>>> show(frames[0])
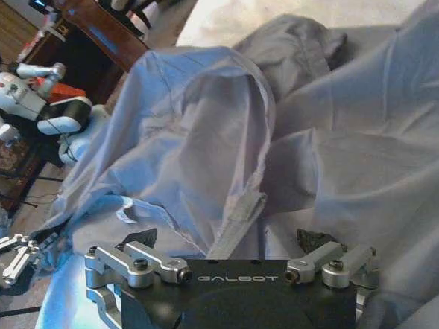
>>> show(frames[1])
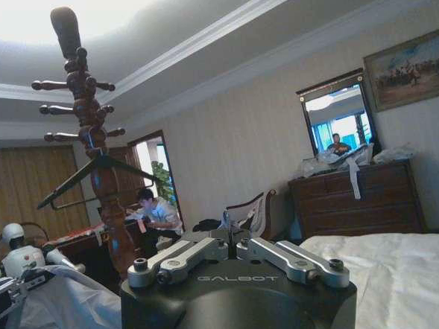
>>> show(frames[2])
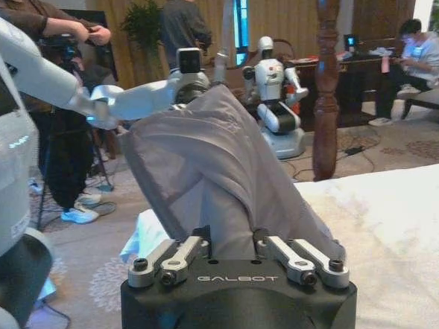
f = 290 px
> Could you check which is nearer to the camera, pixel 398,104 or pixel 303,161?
pixel 303,161
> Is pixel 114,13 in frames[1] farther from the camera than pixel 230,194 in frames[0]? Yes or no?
Yes.
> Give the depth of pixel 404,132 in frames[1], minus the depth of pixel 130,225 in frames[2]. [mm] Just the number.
1145
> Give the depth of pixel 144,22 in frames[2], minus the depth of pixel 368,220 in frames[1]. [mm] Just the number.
1481
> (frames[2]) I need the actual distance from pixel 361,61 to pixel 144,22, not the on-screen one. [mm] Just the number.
3071
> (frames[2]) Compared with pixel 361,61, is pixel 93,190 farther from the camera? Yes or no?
No.
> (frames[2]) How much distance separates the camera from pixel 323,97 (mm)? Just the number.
1089
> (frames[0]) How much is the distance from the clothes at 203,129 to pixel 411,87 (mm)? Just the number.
184
